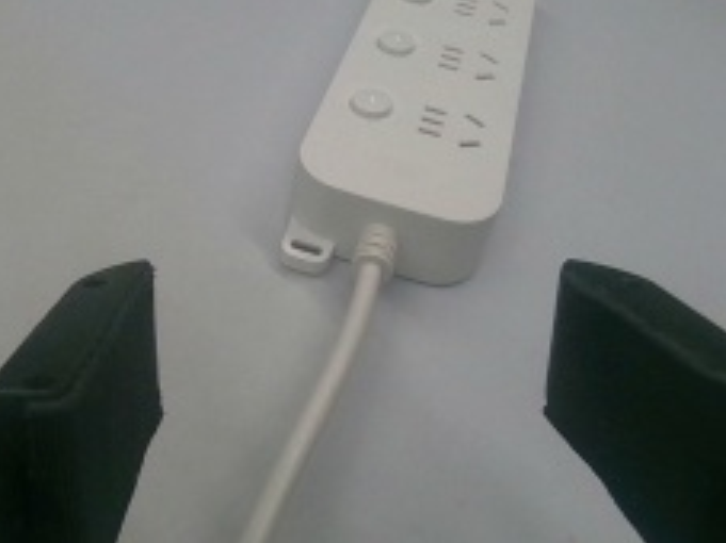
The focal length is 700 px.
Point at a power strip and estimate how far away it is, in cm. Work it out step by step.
Position in the image: (423, 91)
Opposite edges: (330, 89), (512, 126)
Apparent size = sqrt((512 - 330)^2 + (126 - 89)^2) = 186 px
Actual size: about 6.5 cm
Distance from the camera = focal length * actual size / apparent size = 700 * 6.5 / 186 = 24.5 cm
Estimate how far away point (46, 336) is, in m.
0.081
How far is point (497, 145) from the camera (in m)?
0.237
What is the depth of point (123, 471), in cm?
8.4
